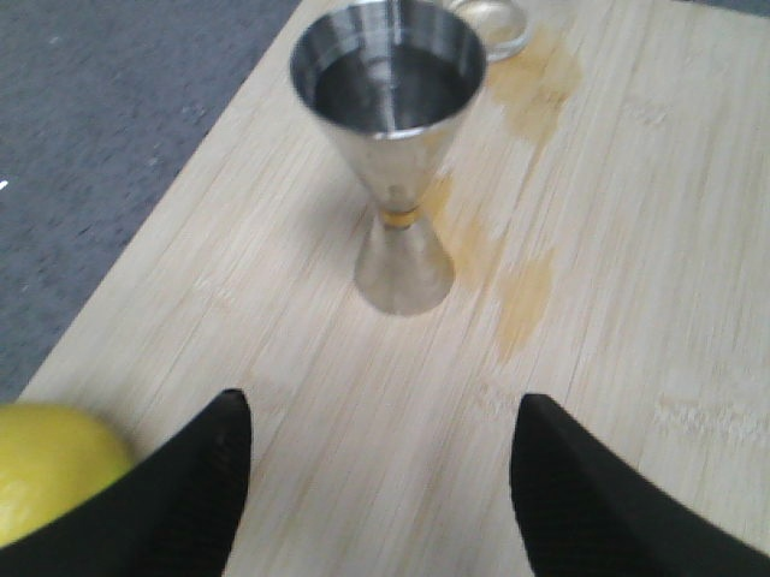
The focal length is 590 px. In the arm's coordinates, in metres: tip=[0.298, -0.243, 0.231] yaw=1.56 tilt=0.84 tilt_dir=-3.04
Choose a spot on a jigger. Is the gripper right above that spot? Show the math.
Jigger: at (389, 71)
Going straight down, the gripper lands at: (408, 493)
Offset right in the image ~ 0.000 m
Offset up in the image ~ 0.095 m
Image right, in the arm's axes = (cos(yaw), sin(yaw)) = (cos(1.56), sin(1.56)) = (0.011, 1.000)
Image up, in the arm's axes = (-sin(yaw), cos(yaw)) = (-1.000, 0.011)
Move = offset right * image right + offset up * image up = 0.000 * (0.011, 1.000) + 0.095 * (-1.000, 0.011) = (-0.095, 0.001) m
New position = tip + move = (0.298, -0.243) + (-0.095, 0.001) = (0.203, -0.242) m
Length of the move = sqrt((-0.095)**2 + 0.001**2) = 0.095 m
Lined up (within 0.02 m)? 0.095 >= 0.02, so no
